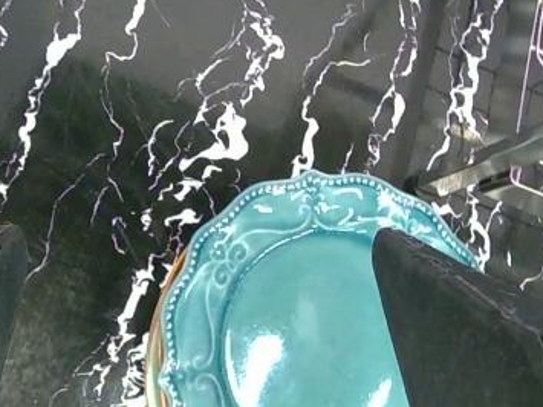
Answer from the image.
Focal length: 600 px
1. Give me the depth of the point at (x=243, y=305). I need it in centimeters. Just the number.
34.6
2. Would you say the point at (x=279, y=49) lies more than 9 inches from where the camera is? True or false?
true
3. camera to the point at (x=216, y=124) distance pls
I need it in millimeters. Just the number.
395
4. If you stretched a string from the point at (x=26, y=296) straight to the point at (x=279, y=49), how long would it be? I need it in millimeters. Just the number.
236
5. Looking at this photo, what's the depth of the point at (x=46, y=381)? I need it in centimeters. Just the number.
33.2
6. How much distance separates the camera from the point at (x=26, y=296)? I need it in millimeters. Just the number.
337
